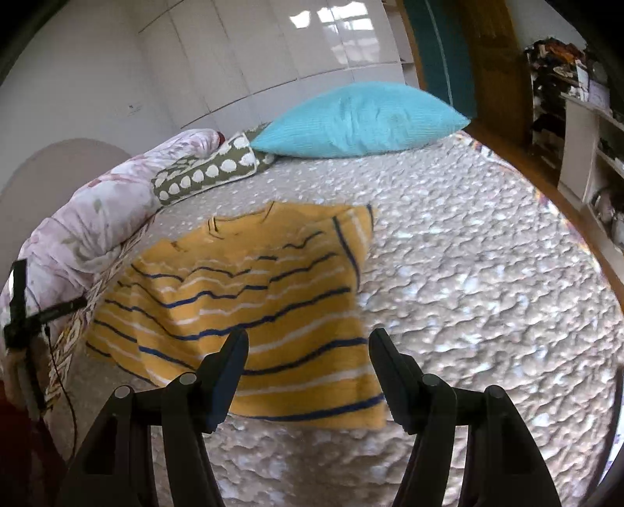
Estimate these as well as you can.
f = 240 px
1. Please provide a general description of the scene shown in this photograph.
The photograph shows a bedroom in which a striped garment is spread out on a bed, with cushions and bedding behind it. Black gripper fingers appear in the foreground, and another dark gripper is visible at the left. Shelving holding assorted items stands in the background on the right.
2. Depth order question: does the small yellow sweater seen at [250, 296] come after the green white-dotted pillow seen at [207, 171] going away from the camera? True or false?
false
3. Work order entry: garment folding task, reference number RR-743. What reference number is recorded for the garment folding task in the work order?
The recorded reference number is RR-743.
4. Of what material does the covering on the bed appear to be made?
The covering appears to be made of quilted fabric.
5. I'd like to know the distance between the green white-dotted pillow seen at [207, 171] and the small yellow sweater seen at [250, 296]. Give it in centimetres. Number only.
41.7
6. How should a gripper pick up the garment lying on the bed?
Pinch an edge gently and lift slowly.
